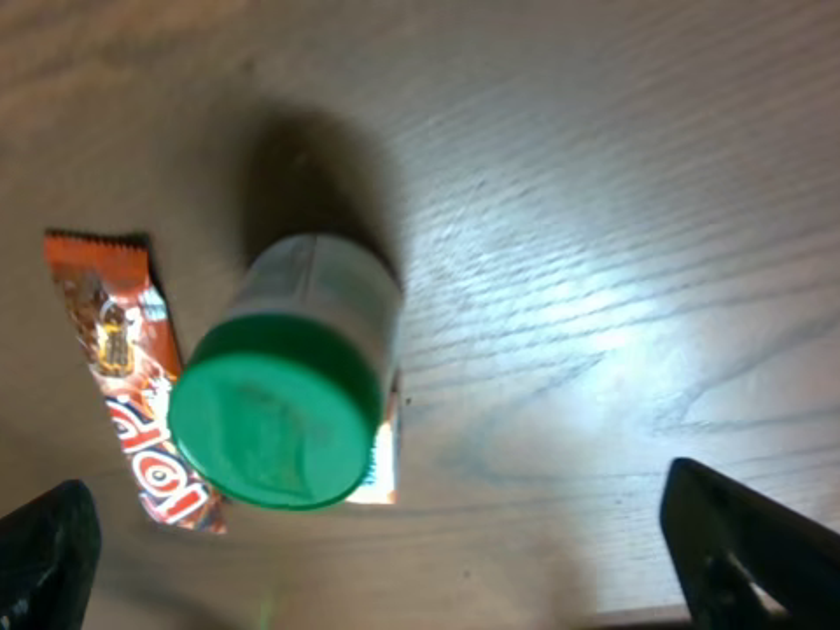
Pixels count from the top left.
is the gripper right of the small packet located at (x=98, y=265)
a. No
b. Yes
b
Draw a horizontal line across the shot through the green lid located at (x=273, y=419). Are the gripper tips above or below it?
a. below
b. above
a
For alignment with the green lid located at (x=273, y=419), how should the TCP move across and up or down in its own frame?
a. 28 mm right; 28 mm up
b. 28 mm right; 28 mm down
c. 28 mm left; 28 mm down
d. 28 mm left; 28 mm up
c
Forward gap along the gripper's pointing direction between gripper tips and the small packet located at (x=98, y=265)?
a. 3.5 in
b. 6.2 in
b
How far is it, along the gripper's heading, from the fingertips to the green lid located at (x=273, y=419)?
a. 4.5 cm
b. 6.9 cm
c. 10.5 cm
b
